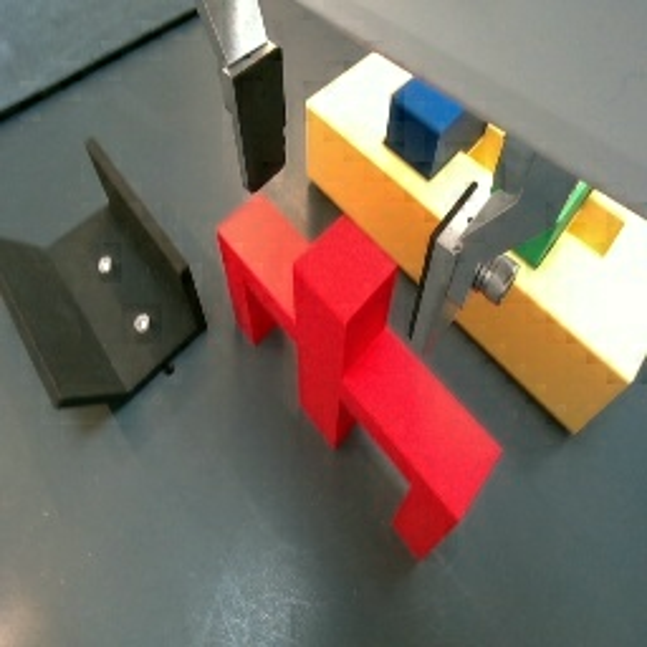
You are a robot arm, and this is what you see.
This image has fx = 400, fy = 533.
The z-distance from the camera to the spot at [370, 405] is 16.7 cm.
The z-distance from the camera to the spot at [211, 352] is 25.5 cm.
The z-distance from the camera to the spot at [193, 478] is 22.1 cm.
